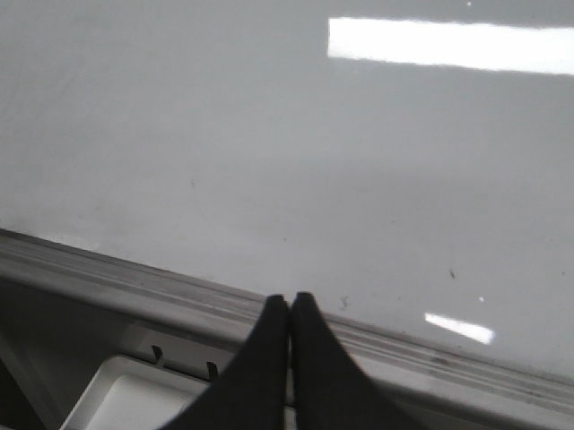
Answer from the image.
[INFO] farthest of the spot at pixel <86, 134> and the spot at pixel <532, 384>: the spot at pixel <86, 134>
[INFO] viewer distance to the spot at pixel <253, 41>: 18.2 centimetres
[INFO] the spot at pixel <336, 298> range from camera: 16.1 centimetres
